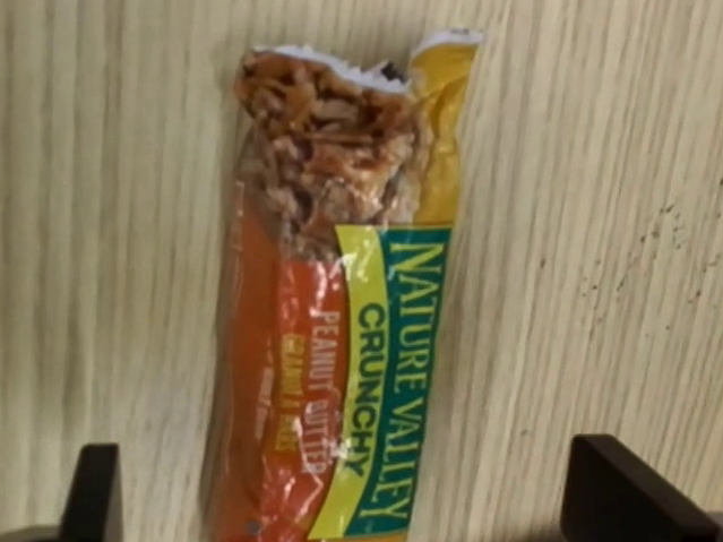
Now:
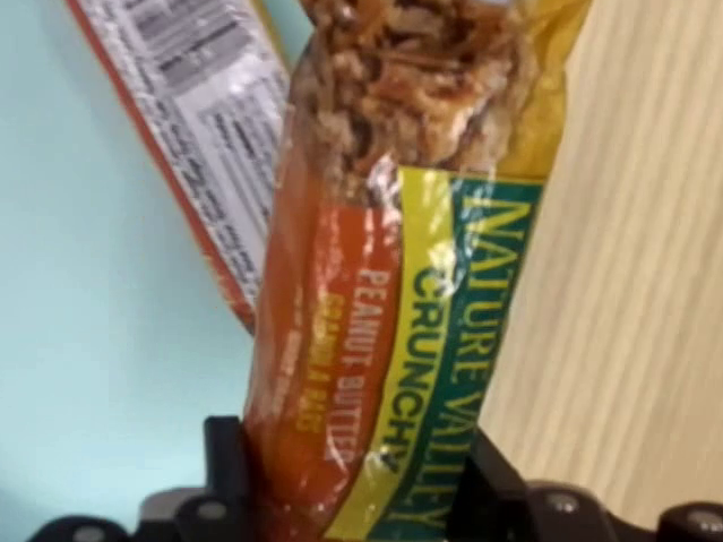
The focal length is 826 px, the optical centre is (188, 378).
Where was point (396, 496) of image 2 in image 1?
moved
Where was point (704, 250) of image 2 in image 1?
[105, 24]
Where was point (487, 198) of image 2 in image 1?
moved
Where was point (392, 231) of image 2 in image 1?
moved
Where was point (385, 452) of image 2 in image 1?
moved
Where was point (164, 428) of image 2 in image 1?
out of view
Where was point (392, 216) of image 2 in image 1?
moved
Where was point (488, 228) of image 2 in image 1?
moved
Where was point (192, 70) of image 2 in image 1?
out of view
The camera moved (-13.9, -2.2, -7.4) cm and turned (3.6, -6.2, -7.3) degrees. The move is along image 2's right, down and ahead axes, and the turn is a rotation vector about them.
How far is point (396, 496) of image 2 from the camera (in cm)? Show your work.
Match in image 1: it moved, so can't triangulate
Depth by eye ≈ 13.9 cm
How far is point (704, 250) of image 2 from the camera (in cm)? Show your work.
Match in image 1: (105, 24)
Lens distortion: small
Without the rotation = (105, 24) rotated by (-3.6, 6.2, 7.3) degrees = (237, 83)
Disparity in x = 237 − 704 = -467 px
Pixels from centre = 237 − 188 = 49 px
Depth = (focal length × move right − pixels from centre × move ahead) ÷ disparity = (826 × (-13.9) − 49 × (-7.4)) ÷ (-467) = (-11481.4 − (-362.6)) ÷ (-467) = -11118.8 ÷ (-467) = 23.8 cm
